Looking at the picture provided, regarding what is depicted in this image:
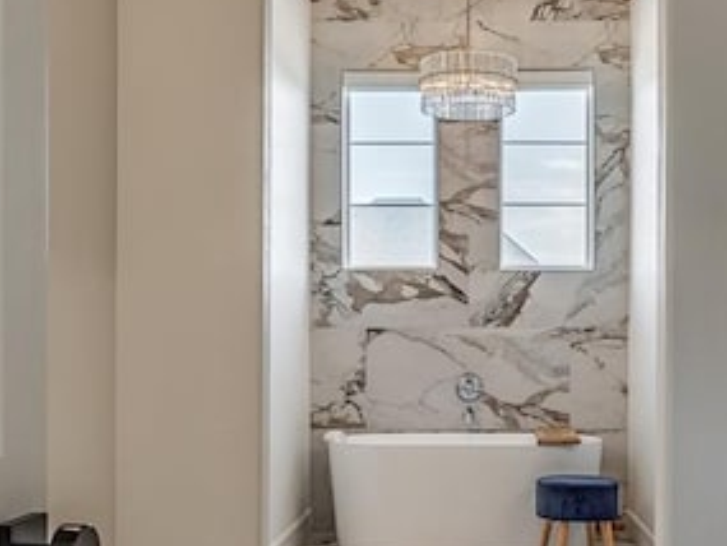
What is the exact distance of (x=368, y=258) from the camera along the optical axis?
7.31 m

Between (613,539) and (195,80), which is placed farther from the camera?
(613,539)

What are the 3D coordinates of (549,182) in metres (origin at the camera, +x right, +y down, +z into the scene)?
(1.12, -0.54, 7.22)

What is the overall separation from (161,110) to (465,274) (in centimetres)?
466

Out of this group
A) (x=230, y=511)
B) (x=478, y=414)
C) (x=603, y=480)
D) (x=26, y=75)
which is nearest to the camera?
(x=26, y=75)

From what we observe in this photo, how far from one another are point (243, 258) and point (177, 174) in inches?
9.0

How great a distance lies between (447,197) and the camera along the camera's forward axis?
7251 millimetres

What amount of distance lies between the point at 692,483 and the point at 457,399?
4.55 meters

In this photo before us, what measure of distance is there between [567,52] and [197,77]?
15.9 feet

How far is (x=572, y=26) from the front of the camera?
716 centimetres

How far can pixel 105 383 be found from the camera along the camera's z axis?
2593 millimetres

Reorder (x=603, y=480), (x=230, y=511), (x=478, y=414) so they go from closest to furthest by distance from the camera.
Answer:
(x=230, y=511) → (x=603, y=480) → (x=478, y=414)

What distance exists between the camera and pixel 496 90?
19.8 ft

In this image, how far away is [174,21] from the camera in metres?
2.68

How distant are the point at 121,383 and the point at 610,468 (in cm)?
480

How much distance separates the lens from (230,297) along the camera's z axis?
266cm

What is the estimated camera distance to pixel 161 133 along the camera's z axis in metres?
2.67

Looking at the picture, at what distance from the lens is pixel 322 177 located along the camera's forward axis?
24.0 feet

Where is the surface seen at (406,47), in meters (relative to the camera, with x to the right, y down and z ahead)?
(0.27, -1.34, 7.31)

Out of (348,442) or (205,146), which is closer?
(205,146)

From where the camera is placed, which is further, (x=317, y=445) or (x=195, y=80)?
(x=317, y=445)

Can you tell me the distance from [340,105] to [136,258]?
4.77m

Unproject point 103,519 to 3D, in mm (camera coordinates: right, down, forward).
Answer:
(-545, 520, 2582)
